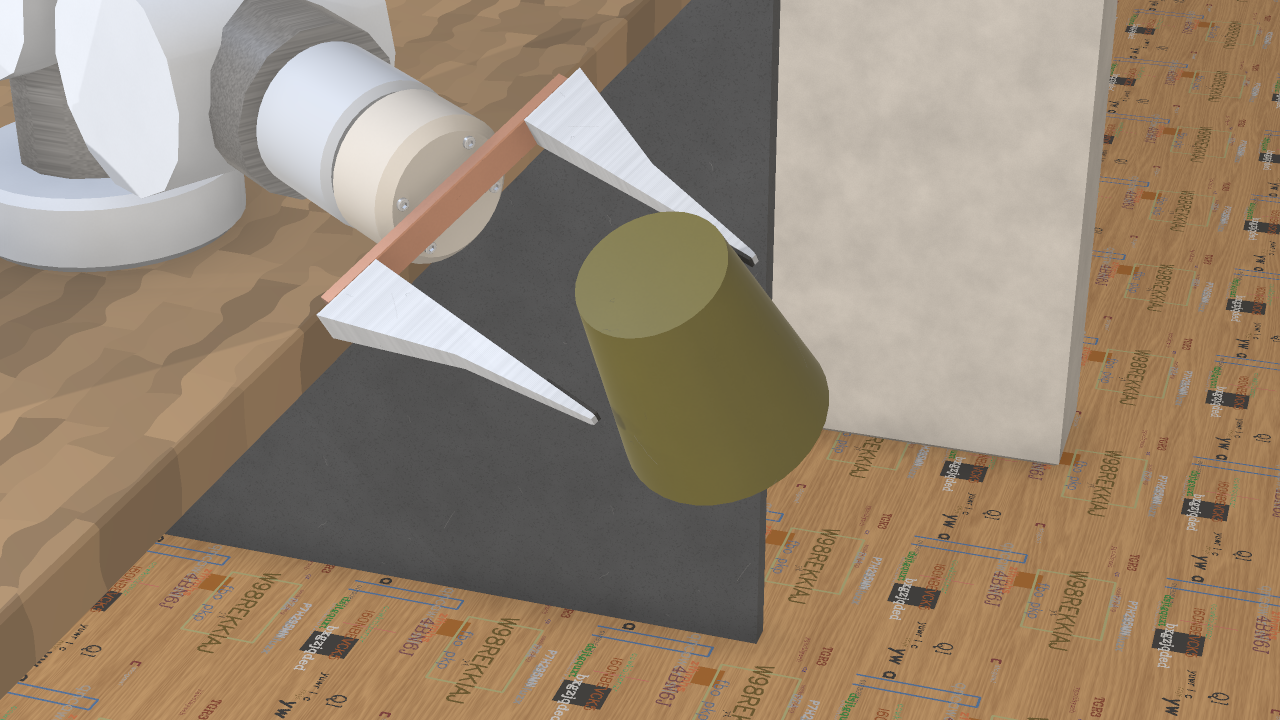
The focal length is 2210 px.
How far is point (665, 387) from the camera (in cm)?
69.9
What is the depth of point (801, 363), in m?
0.730
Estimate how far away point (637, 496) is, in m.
1.780
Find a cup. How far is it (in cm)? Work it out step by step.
Position in the image: (697, 362)
Edge pixels: (658, 213), (752, 494)
Size in the image = √((752 − 658)² + (494 − 213)²) = 296 px
True size ≈ 9.9 cm
Depth = focal length × true size / size in the image = 2210 × 9.9 / 296 = 73.9 cm
